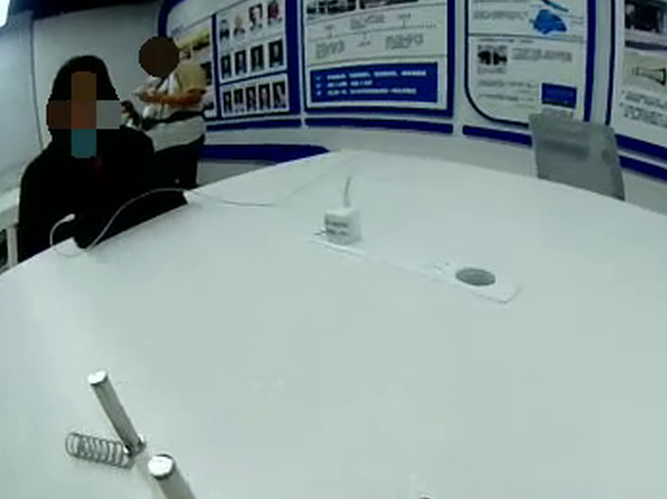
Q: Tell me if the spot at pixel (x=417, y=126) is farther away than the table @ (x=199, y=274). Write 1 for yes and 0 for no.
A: 1
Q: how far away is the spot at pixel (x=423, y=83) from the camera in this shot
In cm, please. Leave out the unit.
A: 220.6
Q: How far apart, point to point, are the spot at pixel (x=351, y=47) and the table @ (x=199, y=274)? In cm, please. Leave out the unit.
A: 244.1
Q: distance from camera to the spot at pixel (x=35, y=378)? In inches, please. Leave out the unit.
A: 11.1
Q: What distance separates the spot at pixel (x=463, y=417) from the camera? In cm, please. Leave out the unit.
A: 21.8
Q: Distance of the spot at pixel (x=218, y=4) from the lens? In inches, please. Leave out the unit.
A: 124.8
